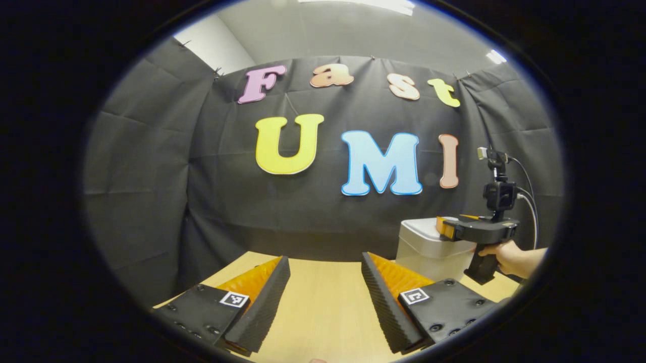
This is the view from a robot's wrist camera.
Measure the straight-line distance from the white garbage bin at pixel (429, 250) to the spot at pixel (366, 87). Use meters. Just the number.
0.915
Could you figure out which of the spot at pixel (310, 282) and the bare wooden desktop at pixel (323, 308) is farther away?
spot at pixel (310, 282)
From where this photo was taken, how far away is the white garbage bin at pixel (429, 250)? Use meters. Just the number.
0.283
